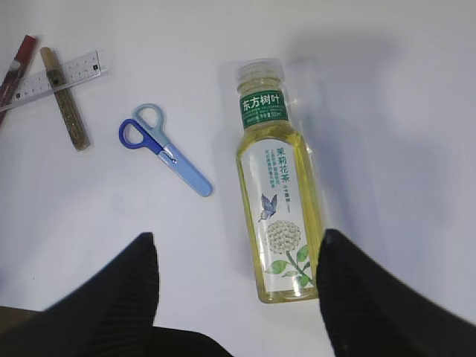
To end up at the blue scissors seen at (156, 140), should the bottle seen at (275, 169) be nudged left or right?
Answer: Left
Does a forward translation of 20 in leave the gripper's fingertips short of the point level with the blue scissors seen at (156, 140)? Write 1 for yes and 0 for no.
Answer: 0
